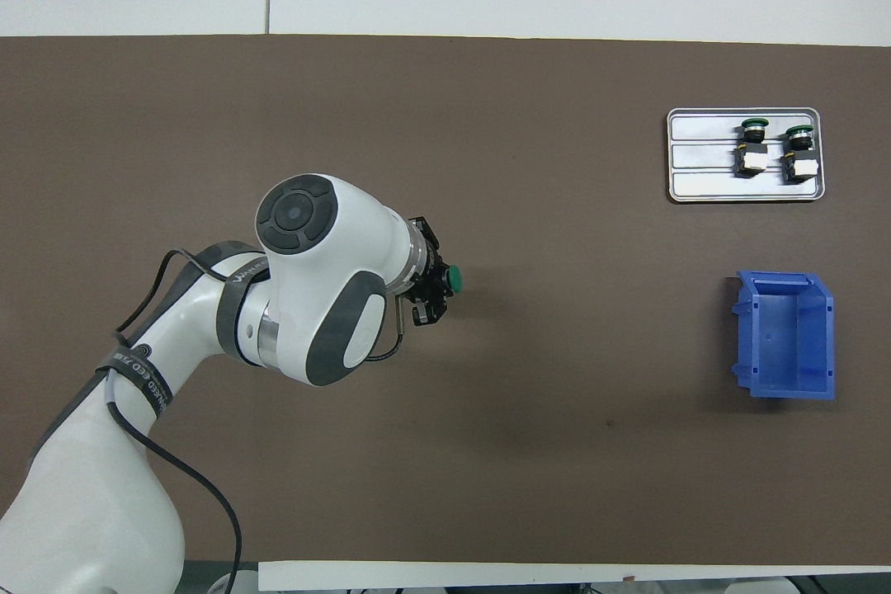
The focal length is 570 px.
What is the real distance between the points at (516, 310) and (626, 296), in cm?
16.8
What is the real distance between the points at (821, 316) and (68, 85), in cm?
118.6
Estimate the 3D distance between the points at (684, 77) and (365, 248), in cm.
64.1
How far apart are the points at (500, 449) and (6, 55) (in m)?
0.984
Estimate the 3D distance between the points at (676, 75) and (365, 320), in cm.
65.9
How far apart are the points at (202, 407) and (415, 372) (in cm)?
31.6
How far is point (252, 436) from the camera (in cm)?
82.0
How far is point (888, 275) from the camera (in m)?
0.852
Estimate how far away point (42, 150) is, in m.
0.875
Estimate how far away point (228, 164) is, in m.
0.869
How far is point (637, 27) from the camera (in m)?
0.890
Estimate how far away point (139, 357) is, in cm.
44.5
